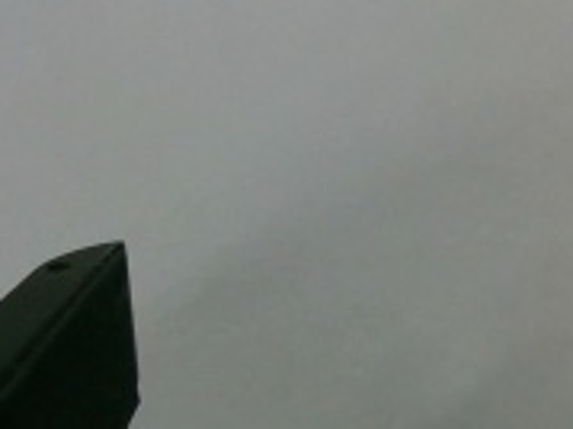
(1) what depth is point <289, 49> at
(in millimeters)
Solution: about 225 mm
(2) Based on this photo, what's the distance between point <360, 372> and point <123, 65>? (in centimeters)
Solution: about 14.0 cm
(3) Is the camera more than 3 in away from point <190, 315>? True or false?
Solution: true
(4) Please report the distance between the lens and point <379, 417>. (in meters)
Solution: about 0.152 m
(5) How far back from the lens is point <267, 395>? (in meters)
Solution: about 0.162 m
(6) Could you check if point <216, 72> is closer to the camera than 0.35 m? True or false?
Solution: true
